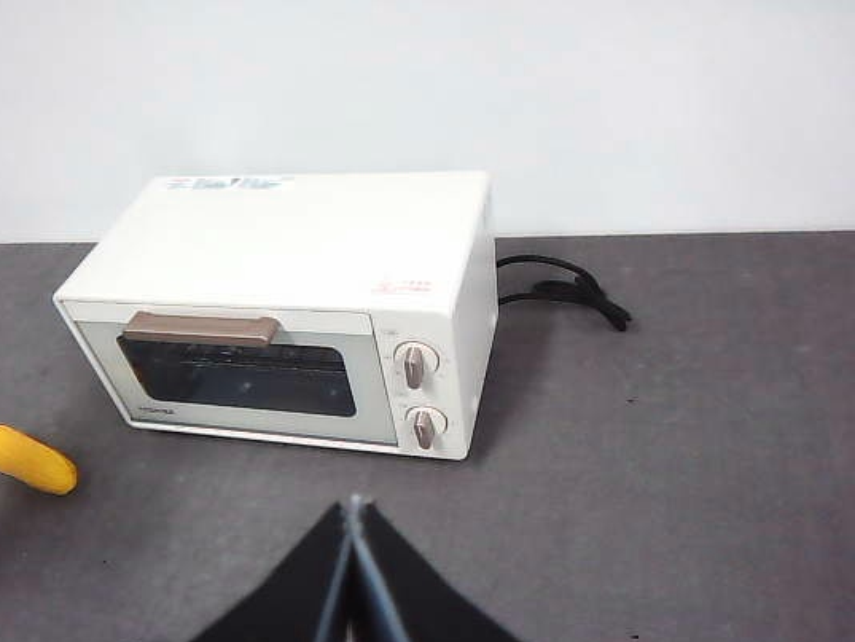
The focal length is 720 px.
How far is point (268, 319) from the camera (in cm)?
58.3
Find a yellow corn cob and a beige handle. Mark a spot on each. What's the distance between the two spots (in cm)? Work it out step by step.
Yellow corn cob: at (7, 450), depth ≈ 74.1 cm
Beige handle: at (255, 333), depth ≈ 57.6 cm
Offset across the image ≈ 29.9 cm
Depth offset = 74.1 - 57.6 = 16.5 cm
Total distance = √(offset across the image² + depth offset²) = √(29.9² + 16.5²) = 34.2 cm
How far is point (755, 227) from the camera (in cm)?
85.9
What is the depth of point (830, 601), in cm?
53.7
